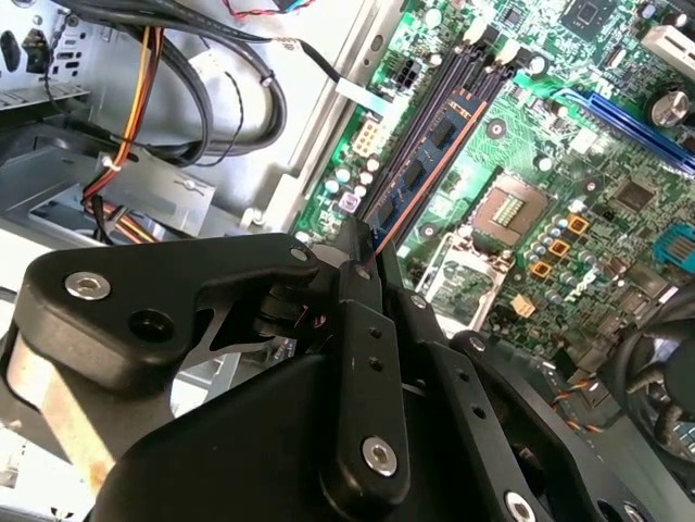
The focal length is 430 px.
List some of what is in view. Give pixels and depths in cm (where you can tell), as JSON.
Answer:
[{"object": "ram", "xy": [429, 163]}, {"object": "square metal processor socket", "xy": [506, 207], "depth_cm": 27.8}]

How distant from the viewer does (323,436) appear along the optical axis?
0.068 meters

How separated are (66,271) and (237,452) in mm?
40

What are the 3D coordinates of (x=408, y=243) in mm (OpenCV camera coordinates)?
(42, -12, 291)

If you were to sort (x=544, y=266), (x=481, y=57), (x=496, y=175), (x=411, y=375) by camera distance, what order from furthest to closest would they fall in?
1. (x=544, y=266)
2. (x=496, y=175)
3. (x=481, y=57)
4. (x=411, y=375)

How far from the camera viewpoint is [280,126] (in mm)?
262

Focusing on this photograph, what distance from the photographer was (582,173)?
26.9 cm

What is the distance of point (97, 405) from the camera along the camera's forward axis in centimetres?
6.2

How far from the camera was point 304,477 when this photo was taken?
0.062 meters

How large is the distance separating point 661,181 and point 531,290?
106 millimetres

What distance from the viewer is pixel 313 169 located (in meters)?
0.277

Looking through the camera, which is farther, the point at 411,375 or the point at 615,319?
the point at 615,319

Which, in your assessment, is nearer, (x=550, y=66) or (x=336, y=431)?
(x=336, y=431)

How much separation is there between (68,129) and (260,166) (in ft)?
0.349

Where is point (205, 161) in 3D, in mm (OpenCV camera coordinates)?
(-91, -63, 276)

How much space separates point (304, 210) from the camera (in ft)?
0.917

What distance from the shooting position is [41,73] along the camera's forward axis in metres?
0.215

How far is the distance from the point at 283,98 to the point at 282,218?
7.6 centimetres
